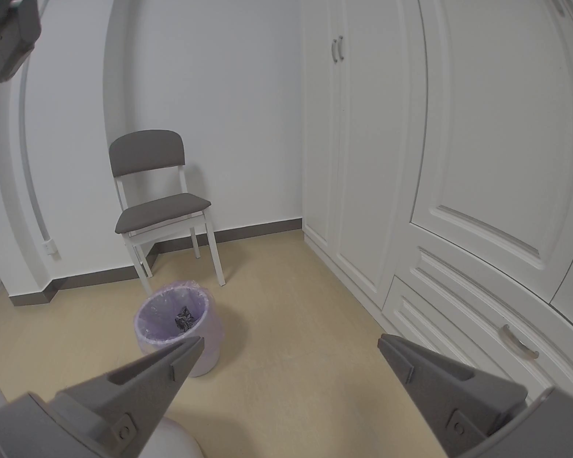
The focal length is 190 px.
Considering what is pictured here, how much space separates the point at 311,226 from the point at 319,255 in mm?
182

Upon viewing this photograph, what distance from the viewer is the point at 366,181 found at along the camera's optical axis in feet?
2.081

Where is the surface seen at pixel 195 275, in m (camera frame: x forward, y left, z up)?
(0.996, 0.518, -0.256)

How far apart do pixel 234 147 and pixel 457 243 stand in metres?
1.223

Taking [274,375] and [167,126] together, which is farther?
[167,126]

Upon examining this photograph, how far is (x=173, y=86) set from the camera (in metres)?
0.887

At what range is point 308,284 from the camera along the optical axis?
924mm

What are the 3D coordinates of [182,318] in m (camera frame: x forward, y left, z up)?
(0.508, 0.326, -0.272)

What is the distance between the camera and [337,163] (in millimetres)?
784

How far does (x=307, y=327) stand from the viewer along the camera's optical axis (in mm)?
677

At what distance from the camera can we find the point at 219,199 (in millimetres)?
1252

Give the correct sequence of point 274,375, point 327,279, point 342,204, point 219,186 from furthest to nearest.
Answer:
point 219,186
point 327,279
point 342,204
point 274,375

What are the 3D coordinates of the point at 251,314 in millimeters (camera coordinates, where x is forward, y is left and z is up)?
(743, 149, -359)

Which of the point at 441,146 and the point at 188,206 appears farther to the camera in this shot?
the point at 188,206

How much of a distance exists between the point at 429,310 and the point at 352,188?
0.507m

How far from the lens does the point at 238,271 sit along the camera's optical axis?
40.62 inches

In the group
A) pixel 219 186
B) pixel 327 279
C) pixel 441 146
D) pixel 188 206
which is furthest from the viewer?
pixel 219 186

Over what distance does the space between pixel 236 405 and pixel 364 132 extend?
959 millimetres

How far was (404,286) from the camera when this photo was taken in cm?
51.2

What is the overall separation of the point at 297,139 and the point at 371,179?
2.686 ft

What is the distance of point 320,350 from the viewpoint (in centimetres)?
58.0

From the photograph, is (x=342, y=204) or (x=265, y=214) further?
(x=265, y=214)

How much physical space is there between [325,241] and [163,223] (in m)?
0.776
